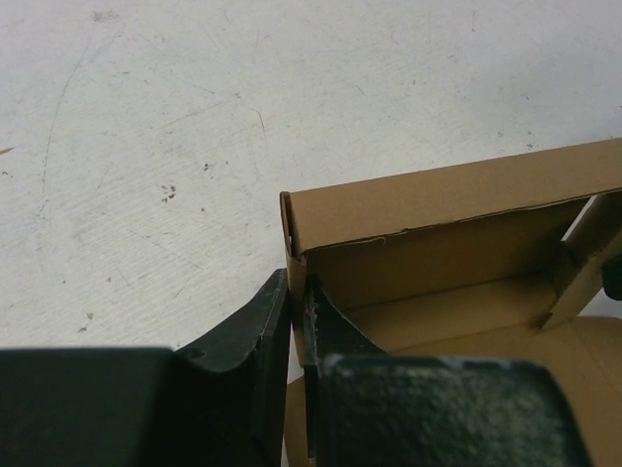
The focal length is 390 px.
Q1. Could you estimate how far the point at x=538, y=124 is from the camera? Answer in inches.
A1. approx. 9.4 in

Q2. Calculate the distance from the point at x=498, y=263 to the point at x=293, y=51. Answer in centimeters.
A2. approx. 19.6 cm

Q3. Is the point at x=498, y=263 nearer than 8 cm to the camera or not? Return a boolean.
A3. false

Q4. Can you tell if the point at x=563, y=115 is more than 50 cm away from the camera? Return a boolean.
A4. false

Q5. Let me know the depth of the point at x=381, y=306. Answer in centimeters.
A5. approx. 17.6 cm

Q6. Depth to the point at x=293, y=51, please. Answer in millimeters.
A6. approx. 270 mm

